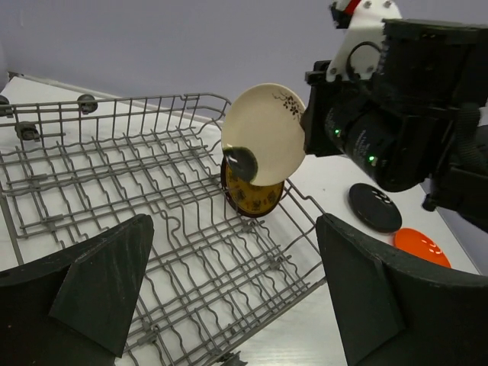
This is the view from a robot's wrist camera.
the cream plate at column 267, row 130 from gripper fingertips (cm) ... 32
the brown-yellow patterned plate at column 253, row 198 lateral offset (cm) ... 2 to the right
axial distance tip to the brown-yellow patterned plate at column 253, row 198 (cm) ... 25
